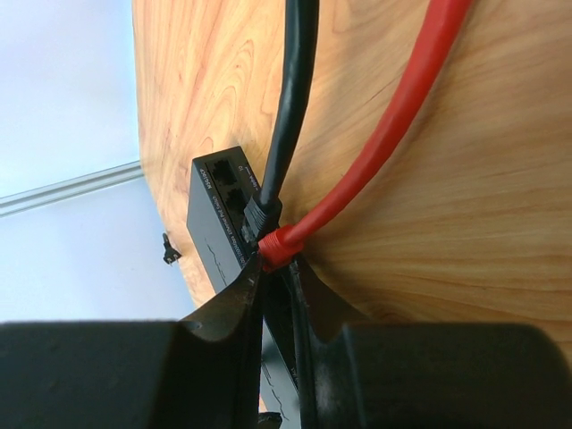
camera depth of the red plug at pixel (279, 242) (meters): 0.126
closer to viewer the table at pixel (483, 224) vs pixel (347, 254): table at pixel (483, 224)
camera-to-pixel (138, 311) distance (meters): 0.743
distance from camera to pixel (162, 410) (meters): 0.029
pixel (170, 138) depth estimate (meters): 0.335
viewer distance to pixel (64, 71) (meters): 0.361
distance from camera to pixel (522, 318) (meters): 0.069
pixel (321, 128) camera range (meters): 0.108
